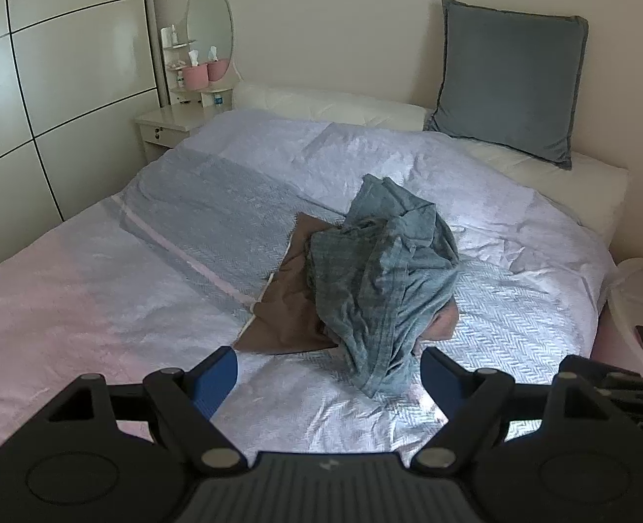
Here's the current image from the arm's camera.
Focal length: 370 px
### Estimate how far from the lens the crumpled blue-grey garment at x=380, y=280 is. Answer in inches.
22.8 in.

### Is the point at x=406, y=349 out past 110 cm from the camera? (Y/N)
N.

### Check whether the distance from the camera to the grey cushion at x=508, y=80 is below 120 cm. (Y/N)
Y.

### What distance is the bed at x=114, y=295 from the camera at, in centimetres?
77.4 cm.

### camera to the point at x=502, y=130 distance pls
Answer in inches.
32.3 in.

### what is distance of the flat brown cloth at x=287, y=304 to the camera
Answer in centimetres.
71.1 cm.

